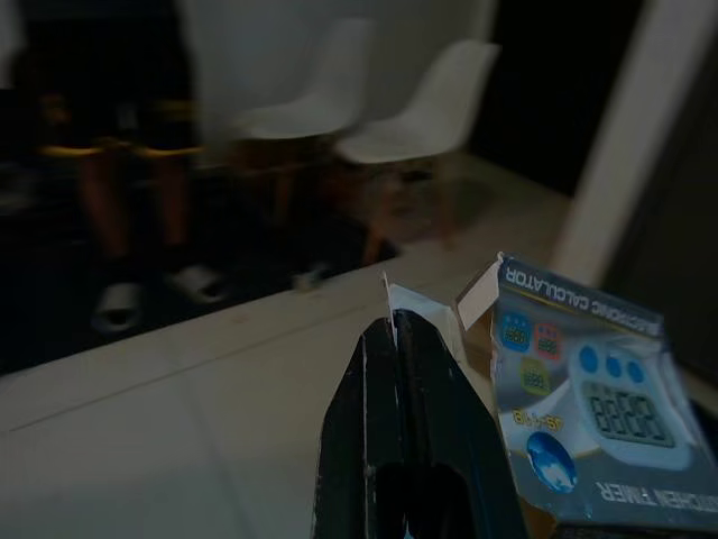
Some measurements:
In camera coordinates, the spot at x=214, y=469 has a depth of 90.0 centimetres.
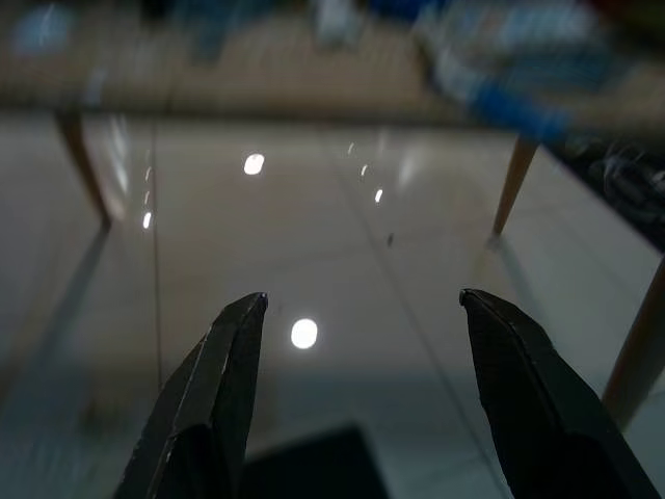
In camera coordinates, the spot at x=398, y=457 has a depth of 80.1 centimetres.
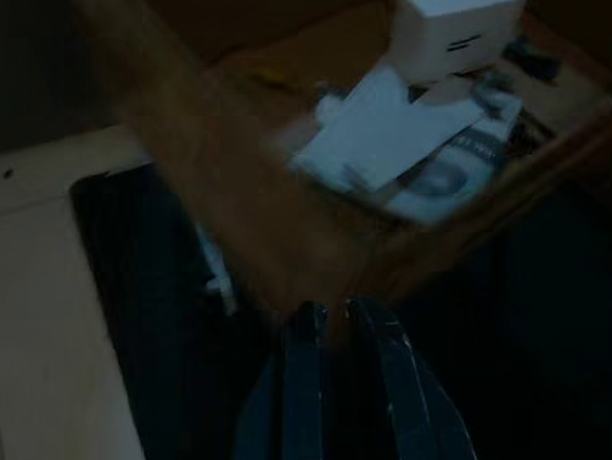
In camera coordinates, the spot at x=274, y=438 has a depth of 6.9 centimetres.
